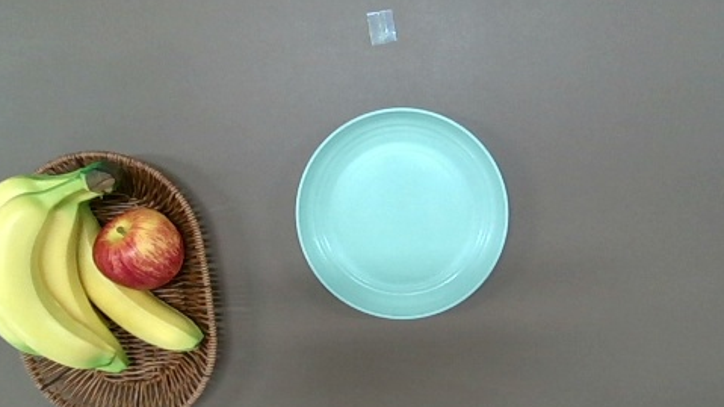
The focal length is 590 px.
(1) Swinging the camera left or right: which one points it more at the basket at (162,383)?
A) left
B) right
Solution: A) left
(2) A card covers exactly one half of the image, right or left. Which half must it be if the part of the basket at (162,383) is showing?
A) right
B) left
Solution: A) right
